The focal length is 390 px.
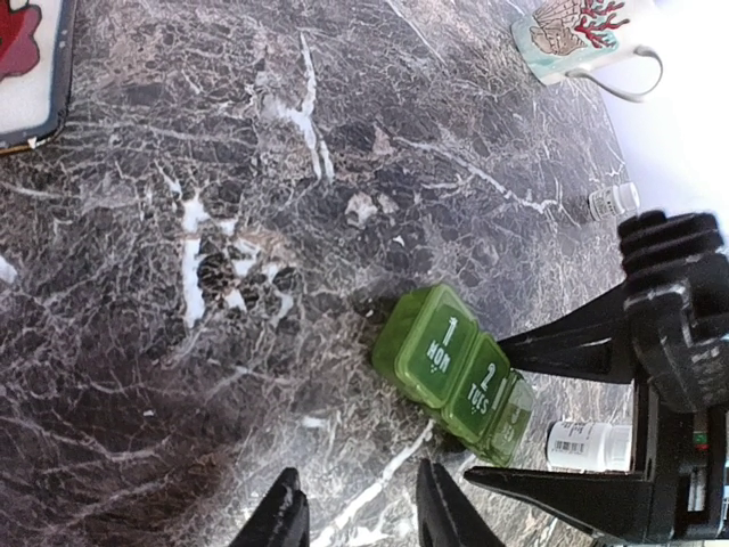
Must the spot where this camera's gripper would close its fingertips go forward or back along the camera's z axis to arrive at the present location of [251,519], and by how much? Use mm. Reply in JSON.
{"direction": "back", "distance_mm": 25}

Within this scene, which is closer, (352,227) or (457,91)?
(352,227)

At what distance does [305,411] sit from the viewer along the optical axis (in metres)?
0.125

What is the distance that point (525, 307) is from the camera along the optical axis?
0.222m

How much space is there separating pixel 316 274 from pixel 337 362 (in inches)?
1.26

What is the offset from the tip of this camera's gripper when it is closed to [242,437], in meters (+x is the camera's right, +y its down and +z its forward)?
(-0.037, -0.005, 0.017)

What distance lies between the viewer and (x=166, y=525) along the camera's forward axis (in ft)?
0.292

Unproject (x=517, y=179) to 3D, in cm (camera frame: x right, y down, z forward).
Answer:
(11.0, -6.5, 24.4)

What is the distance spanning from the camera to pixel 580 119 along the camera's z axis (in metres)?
0.390

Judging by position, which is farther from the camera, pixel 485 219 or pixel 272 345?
pixel 485 219

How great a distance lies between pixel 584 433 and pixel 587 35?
1.038ft

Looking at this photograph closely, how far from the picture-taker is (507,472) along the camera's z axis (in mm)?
131

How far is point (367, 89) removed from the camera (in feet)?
0.549

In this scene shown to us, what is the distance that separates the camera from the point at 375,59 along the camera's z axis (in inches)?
6.87

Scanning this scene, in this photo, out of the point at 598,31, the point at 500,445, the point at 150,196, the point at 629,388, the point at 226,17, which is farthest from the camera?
the point at 629,388

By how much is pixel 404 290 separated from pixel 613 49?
30.2 cm

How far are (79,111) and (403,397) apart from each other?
15.5cm

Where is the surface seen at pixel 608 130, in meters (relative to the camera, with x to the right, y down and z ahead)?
(0.401, -0.228, 0.498)

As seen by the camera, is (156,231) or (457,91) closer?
(156,231)

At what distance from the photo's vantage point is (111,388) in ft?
0.292

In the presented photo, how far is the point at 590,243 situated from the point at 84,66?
0.388 meters

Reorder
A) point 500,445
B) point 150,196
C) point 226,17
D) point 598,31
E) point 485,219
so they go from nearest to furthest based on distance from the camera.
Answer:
point 150,196 < point 226,17 < point 500,445 < point 485,219 < point 598,31

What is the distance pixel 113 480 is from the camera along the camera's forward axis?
0.083 metres

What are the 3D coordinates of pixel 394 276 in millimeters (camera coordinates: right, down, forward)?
(16, 0, 158)

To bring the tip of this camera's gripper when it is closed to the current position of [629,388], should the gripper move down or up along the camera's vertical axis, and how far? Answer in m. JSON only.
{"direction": "down", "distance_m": 0.078}

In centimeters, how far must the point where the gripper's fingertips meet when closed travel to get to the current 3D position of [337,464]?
3.9

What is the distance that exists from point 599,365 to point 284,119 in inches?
7.13
